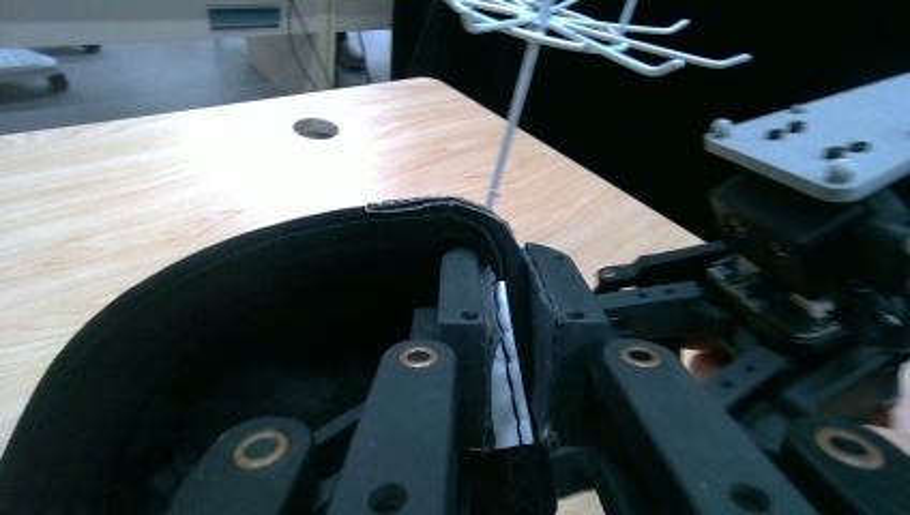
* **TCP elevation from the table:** 185 millimeters
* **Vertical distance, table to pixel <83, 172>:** 0 millimeters
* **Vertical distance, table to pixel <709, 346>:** 135 millimeters
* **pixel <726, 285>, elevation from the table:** 158 millimeters
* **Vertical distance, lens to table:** 256 millimeters
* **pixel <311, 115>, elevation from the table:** 0 millimeters
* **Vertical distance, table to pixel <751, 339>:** 152 millimeters
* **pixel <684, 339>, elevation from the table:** 133 millimeters
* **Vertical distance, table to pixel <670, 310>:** 142 millimeters
